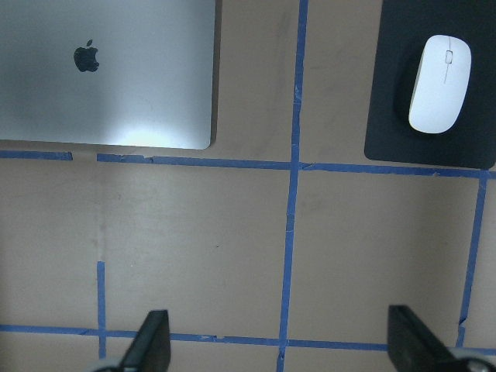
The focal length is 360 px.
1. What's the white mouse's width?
6.1 cm or so.
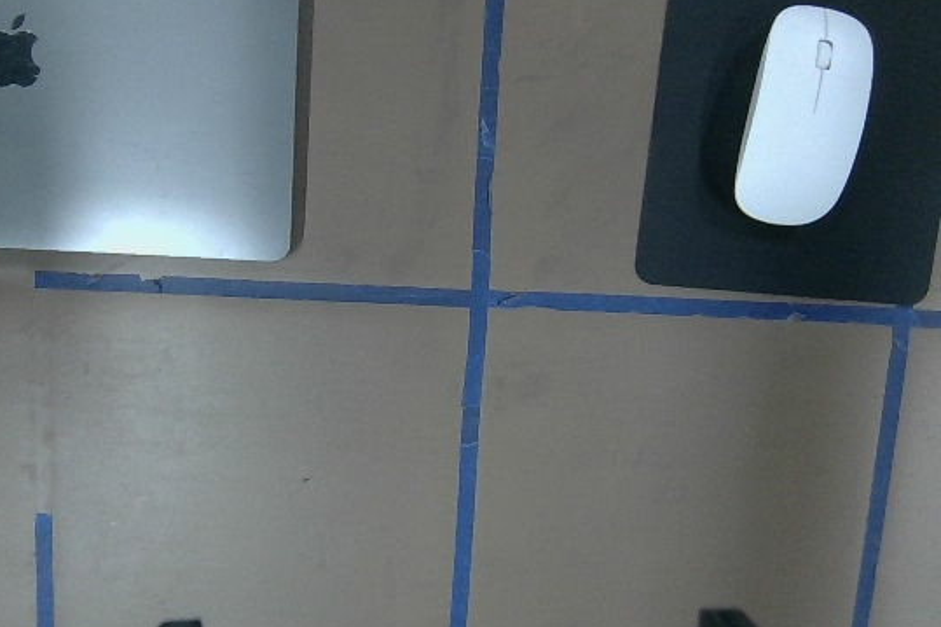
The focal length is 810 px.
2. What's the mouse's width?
6.1 cm or so.
